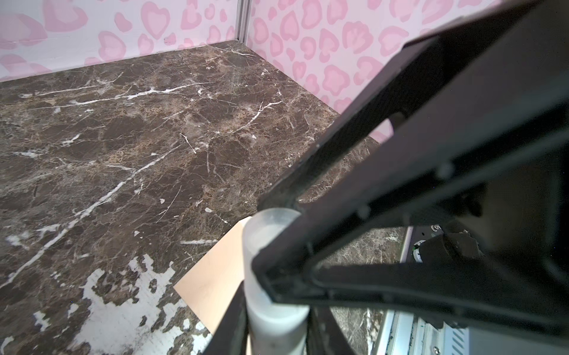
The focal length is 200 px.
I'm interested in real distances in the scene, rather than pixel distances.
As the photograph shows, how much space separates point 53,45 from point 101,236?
0.397 m

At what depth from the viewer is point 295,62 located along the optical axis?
66.8 centimetres

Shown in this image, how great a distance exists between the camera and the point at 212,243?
0.288 m

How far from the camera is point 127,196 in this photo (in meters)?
0.290

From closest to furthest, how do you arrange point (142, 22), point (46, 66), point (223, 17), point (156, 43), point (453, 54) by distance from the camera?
point (453, 54), point (46, 66), point (142, 22), point (156, 43), point (223, 17)

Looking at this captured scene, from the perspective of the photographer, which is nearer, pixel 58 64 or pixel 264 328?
pixel 264 328

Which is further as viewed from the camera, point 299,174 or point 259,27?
point 259,27

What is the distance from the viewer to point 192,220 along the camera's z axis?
0.973 ft

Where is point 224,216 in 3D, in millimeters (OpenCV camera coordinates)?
(-83, 58, 315)

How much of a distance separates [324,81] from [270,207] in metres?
0.661

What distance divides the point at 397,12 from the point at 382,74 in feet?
1.887

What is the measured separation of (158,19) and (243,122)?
1.116ft

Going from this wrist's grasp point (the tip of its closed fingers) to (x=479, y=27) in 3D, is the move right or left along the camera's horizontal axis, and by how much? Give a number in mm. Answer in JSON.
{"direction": "right", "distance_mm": 56}

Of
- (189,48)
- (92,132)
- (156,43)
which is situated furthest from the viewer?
(189,48)

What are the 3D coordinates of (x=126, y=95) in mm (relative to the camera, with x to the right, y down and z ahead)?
(-301, -154, 400)

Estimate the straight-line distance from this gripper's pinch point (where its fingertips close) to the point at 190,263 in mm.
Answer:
214

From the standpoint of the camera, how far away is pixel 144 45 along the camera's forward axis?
50.8 cm

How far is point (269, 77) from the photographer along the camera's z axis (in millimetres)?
603

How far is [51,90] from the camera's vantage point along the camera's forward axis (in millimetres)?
355

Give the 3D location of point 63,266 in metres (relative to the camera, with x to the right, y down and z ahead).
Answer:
(-0.243, 0.096, 0.227)

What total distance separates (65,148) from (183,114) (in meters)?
0.188

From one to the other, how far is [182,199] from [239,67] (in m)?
0.434

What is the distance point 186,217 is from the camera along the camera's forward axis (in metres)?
0.297

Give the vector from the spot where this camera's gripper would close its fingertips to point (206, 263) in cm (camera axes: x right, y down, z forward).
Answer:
(-9.3, 5.7, 17.2)

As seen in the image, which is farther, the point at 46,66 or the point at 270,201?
the point at 46,66

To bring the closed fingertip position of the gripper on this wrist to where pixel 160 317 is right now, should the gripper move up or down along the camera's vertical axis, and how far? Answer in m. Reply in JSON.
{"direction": "down", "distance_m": 0.099}

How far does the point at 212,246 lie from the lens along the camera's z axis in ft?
0.933
